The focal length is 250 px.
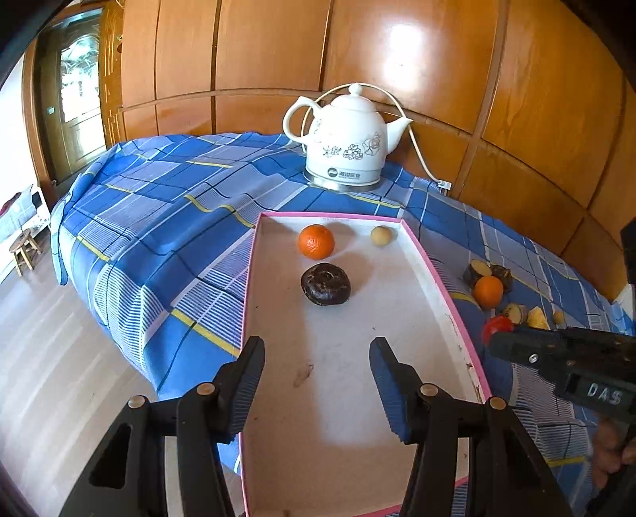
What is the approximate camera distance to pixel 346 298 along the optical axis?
0.224 m

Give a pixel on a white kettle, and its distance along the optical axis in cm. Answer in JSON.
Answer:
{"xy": [346, 139], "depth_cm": 35.2}

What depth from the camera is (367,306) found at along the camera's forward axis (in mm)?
236

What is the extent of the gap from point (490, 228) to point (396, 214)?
25.7cm

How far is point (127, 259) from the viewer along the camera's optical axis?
0.763ft

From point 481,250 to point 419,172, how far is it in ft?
0.888

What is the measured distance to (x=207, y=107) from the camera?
61.5 cm

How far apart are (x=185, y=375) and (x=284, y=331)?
9.6 cm

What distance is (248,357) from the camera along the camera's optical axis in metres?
0.099

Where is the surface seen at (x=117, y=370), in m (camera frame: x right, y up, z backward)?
(-0.696, -0.325, -0.601)

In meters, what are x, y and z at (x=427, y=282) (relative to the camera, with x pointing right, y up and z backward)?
(0.122, -0.006, -0.249)

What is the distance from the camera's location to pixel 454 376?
0.607 feet

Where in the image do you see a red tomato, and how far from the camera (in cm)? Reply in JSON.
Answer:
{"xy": [497, 325], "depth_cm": 13.6}

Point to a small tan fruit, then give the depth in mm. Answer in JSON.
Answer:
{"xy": [382, 235], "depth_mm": 291}

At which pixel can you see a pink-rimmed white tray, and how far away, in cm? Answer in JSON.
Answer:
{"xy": [377, 298], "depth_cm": 24.3}

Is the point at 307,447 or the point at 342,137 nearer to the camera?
the point at 307,447

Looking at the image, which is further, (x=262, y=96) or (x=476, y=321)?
(x=262, y=96)

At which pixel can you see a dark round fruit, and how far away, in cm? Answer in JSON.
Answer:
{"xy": [326, 284], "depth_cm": 21.8}

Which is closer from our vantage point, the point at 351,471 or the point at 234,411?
the point at 234,411

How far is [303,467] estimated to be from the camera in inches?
5.09

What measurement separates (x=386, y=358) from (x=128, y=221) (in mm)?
413

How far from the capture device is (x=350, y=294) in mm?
243
